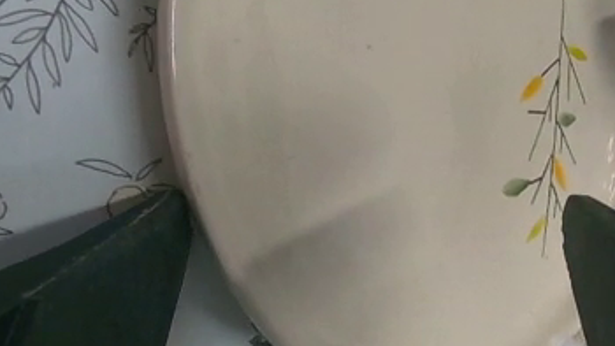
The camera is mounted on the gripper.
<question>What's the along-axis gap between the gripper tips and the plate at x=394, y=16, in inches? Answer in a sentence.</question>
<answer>Ignoring sideways offset, the plate at x=394, y=16 is ahead of the fingertips along the approach axis by 2.5 inches.</answer>
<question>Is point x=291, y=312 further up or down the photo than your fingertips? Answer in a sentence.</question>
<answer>In the photo, point x=291, y=312 appears further down.</answer>
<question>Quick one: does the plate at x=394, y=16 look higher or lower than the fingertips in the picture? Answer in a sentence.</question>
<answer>The plate at x=394, y=16 is higher in the picture.</answer>
